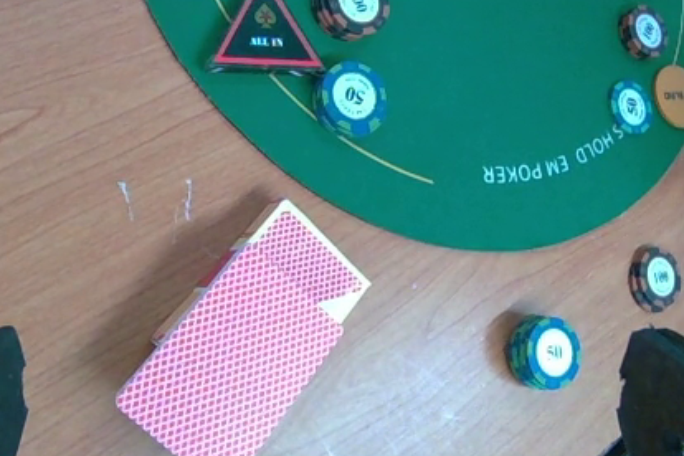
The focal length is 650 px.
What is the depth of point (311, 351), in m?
0.30
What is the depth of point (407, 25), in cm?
40.1
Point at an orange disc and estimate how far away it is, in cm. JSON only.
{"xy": [678, 96], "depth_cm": 48.5}
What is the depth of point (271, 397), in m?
0.29
